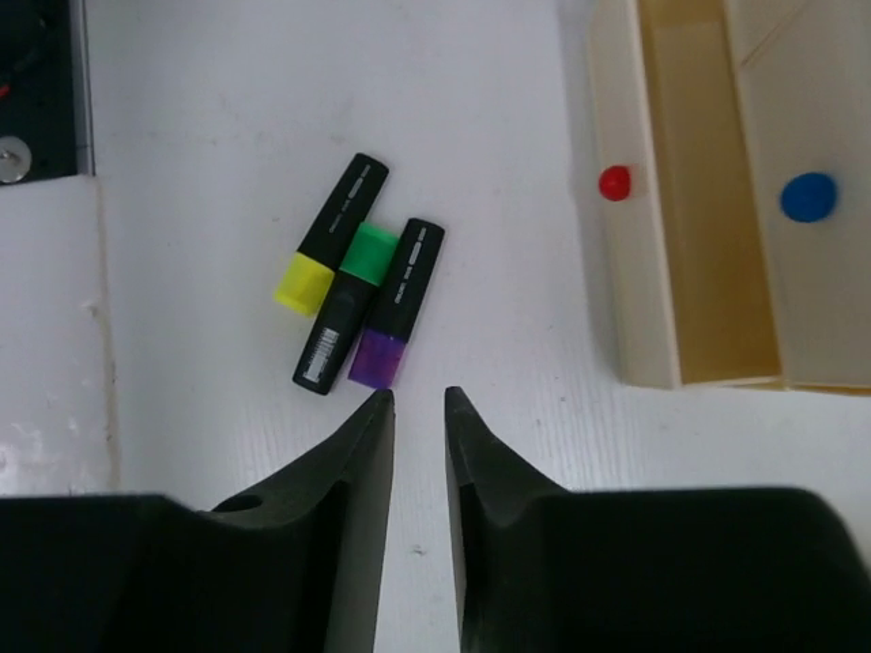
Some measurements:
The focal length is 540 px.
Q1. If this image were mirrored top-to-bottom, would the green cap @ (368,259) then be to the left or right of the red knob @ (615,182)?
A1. left

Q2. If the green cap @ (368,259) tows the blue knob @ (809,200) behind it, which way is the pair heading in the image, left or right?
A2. left

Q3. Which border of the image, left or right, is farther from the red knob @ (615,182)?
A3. left

